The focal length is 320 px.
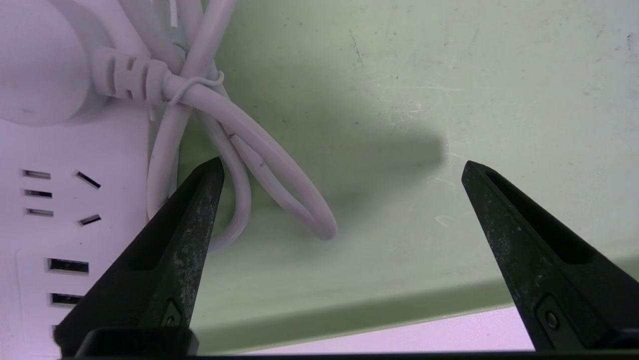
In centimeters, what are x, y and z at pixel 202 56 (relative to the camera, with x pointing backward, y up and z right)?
(-8.6, 3.3, -3.1)

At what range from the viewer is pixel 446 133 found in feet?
0.444

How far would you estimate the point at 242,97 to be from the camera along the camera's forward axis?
0.404 feet

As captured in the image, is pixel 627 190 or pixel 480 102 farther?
pixel 627 190

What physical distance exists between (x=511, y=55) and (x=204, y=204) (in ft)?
0.425

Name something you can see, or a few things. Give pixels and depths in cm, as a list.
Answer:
- strip (60, 210): 10.0 cm

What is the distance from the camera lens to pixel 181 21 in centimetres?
8.6

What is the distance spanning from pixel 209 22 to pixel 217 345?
141mm

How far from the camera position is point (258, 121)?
0.415 feet

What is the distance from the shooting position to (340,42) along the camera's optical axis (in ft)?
0.393

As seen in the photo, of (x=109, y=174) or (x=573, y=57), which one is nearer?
(x=109, y=174)

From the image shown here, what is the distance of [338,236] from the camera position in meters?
0.147

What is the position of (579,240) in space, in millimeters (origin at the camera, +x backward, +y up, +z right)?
(-80, -15, 65)

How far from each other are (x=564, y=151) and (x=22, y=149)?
20.3 centimetres

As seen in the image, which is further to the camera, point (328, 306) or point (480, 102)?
point (328, 306)

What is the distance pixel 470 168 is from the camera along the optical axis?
4.63 inches

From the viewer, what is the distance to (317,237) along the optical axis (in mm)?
146

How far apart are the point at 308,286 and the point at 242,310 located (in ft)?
0.112
